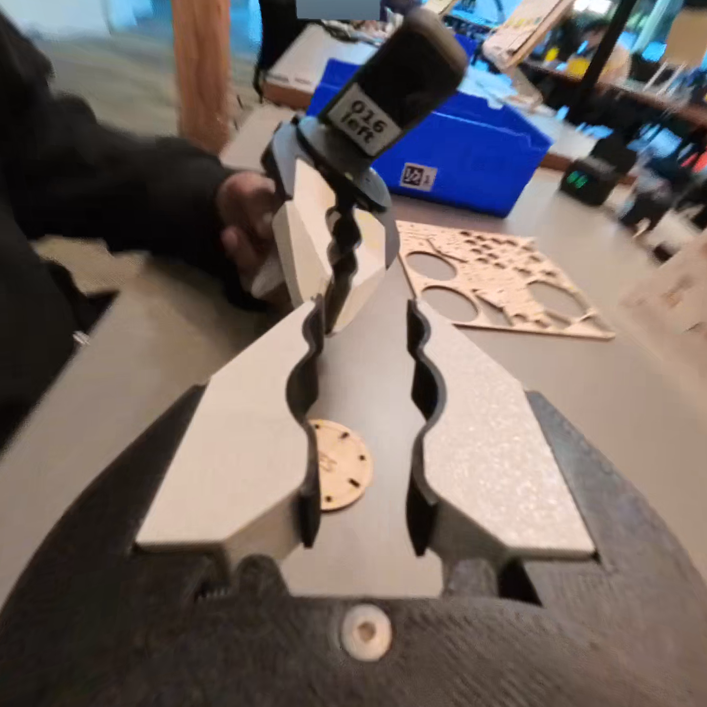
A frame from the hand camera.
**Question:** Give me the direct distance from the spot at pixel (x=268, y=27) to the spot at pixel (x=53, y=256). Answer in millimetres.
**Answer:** around 1466 mm

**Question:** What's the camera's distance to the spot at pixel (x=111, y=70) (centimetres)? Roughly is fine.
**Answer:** around 320 cm

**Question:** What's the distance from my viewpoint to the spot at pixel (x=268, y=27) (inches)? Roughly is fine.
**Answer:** around 78 in

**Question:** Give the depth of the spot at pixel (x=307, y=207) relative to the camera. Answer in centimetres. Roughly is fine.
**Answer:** around 20 cm

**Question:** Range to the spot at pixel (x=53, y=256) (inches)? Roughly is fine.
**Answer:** around 55 in

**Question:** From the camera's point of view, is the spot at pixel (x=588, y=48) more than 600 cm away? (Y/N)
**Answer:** N

